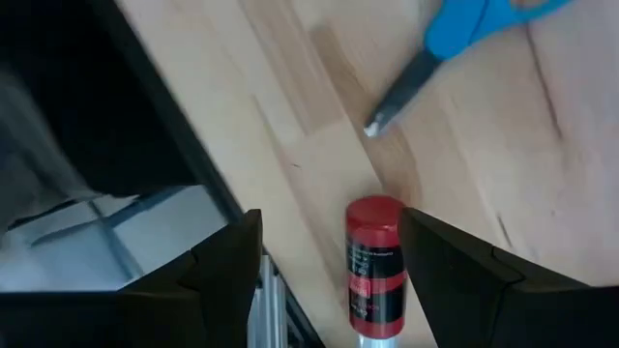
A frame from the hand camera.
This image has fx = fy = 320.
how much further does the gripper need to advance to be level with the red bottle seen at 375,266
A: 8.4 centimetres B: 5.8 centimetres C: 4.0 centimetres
C: 4.0 centimetres

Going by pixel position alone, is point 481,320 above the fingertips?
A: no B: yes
A: no

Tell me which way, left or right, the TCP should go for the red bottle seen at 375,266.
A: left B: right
B: right

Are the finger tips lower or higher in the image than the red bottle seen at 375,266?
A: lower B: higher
B: higher

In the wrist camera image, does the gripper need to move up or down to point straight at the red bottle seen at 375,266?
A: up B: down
B: down

